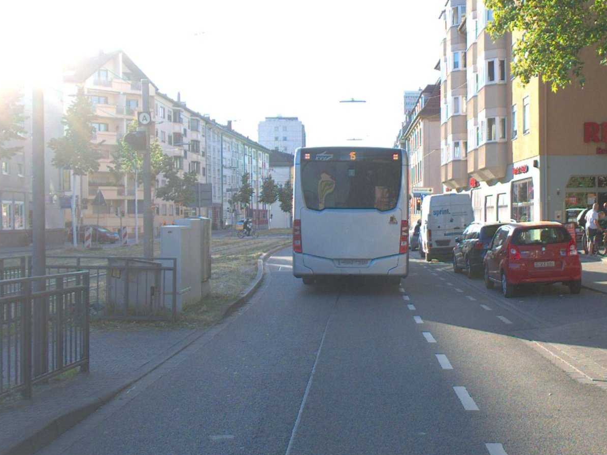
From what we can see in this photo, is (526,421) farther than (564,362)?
No

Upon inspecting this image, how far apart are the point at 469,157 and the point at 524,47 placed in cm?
2233

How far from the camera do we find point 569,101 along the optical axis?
3354 centimetres

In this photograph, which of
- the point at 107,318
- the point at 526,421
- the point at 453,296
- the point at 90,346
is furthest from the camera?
the point at 453,296

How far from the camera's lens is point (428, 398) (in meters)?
7.13

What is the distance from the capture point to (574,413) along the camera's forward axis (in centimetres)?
661

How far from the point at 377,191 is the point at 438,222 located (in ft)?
48.6

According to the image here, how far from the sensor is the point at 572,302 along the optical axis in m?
14.6

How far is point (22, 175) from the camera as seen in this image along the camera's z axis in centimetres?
5967

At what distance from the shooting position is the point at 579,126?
33.5 metres

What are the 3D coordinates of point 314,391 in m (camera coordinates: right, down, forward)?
(0.10, 1.43, 7.51)

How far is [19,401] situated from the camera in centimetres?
676

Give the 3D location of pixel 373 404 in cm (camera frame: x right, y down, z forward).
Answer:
(60, 146, 706)

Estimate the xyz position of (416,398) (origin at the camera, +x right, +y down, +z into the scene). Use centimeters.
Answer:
(99, 144, 716)

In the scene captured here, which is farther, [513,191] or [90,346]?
[513,191]

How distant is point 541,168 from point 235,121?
1364 centimetres

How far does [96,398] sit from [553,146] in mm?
29650

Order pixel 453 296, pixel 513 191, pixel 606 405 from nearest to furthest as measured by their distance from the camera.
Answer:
1. pixel 606 405
2. pixel 453 296
3. pixel 513 191

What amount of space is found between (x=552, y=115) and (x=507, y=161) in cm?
677

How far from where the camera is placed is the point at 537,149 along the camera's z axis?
34.0 metres

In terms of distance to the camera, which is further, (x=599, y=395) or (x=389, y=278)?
(x=389, y=278)

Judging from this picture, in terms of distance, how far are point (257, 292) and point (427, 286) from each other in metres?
4.25

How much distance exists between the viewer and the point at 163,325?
11.9 meters
